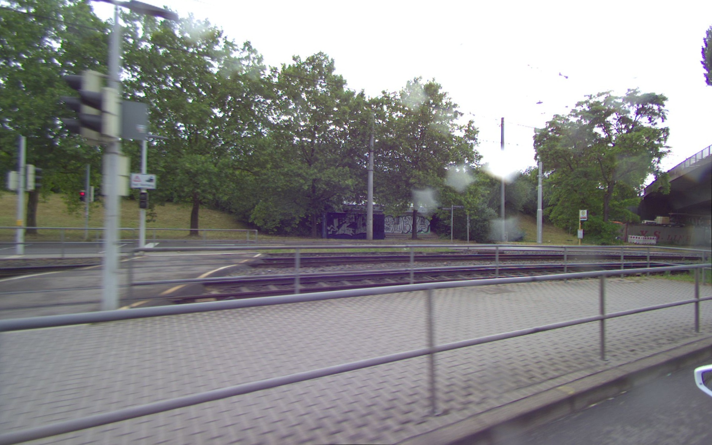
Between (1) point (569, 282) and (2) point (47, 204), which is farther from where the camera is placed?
(2) point (47, 204)

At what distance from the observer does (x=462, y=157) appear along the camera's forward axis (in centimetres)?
3595

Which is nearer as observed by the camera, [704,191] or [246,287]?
[246,287]

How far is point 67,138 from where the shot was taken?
65.0ft

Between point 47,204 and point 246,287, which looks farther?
point 47,204

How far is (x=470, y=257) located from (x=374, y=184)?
16.2 m

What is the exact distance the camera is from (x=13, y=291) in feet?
21.0

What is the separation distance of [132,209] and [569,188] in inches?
1854

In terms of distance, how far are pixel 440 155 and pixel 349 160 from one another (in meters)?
7.97

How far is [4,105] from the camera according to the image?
19.4 meters

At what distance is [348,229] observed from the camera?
3681 centimetres

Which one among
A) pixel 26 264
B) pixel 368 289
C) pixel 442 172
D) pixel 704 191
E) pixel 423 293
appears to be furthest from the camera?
pixel 704 191

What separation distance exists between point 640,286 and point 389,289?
652cm

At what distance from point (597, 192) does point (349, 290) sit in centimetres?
4249

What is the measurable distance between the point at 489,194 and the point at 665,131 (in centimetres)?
1864

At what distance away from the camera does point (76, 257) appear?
11490 mm

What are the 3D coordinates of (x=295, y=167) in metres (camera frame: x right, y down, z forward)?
(-4.66, -4.13, 26.98)

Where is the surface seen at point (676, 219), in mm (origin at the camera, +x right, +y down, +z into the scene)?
(49600, -857, 56928)

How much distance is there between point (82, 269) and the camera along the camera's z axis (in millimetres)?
8974

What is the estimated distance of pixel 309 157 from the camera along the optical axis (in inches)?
1245

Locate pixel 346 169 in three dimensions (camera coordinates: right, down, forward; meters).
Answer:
(-0.90, -3.91, 26.71)

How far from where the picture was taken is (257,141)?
83.8ft

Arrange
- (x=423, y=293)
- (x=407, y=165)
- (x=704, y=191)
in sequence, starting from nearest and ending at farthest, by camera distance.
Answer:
(x=423, y=293), (x=407, y=165), (x=704, y=191)
